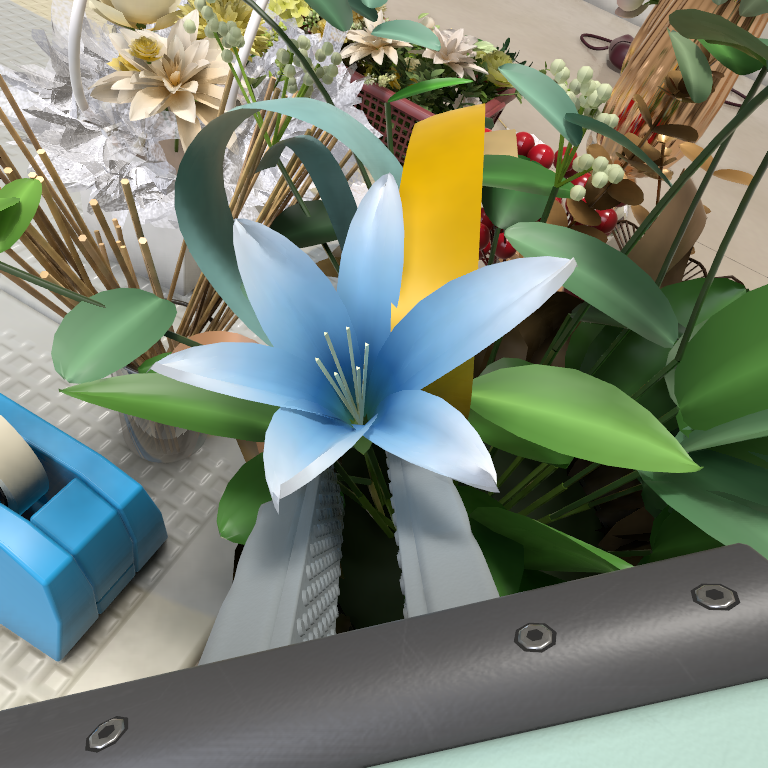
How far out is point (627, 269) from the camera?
15.8 centimetres

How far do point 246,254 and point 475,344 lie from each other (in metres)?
0.055

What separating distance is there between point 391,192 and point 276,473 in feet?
0.258

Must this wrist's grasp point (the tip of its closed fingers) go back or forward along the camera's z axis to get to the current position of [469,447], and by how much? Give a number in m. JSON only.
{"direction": "back", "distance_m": 0.083}

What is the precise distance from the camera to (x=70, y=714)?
0.069 meters

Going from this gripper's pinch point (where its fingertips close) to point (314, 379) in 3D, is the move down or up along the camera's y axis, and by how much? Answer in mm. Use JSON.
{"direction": "up", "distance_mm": 29}

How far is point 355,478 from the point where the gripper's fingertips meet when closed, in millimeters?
41

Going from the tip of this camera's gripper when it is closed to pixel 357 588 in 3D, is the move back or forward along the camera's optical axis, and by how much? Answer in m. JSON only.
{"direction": "forward", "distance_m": 0.055}

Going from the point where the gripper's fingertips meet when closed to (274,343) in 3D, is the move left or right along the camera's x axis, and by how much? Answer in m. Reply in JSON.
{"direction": "left", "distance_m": 0.019}

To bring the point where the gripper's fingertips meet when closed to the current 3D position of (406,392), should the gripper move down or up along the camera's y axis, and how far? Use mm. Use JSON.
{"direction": "up", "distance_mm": 26}

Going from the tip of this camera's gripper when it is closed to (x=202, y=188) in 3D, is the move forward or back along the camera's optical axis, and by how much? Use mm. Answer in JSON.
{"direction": "forward", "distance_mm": 28}

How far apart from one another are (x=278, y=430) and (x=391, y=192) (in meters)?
0.068

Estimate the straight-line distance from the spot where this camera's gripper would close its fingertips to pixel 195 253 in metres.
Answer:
0.103

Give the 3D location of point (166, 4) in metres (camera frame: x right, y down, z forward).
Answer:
(-0.163, -0.284, 0.418)

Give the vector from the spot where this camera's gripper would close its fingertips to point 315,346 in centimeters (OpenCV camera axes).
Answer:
(-1.1, -3.8, -3.9)

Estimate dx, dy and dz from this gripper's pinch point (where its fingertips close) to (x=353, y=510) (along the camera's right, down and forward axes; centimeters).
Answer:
(-0.8, 3.1, 7.8)

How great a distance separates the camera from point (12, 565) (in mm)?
255

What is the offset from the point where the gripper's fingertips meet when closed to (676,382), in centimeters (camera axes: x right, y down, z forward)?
(11.3, -2.9, 1.9)

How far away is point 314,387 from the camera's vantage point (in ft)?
0.467

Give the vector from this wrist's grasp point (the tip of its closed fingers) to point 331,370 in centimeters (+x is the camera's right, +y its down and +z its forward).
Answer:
(-0.7, -3.2, -3.4)
